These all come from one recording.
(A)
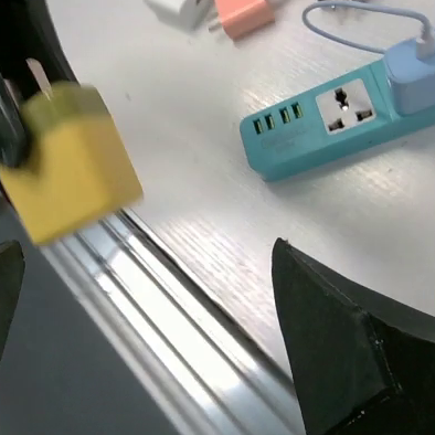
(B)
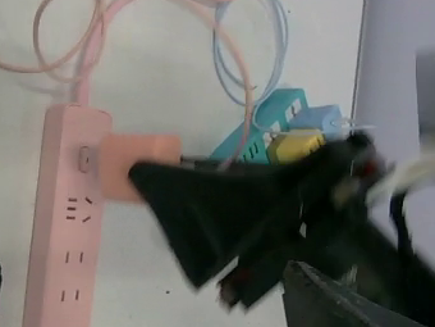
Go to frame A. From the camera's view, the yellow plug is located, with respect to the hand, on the left.
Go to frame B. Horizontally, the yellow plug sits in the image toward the right.
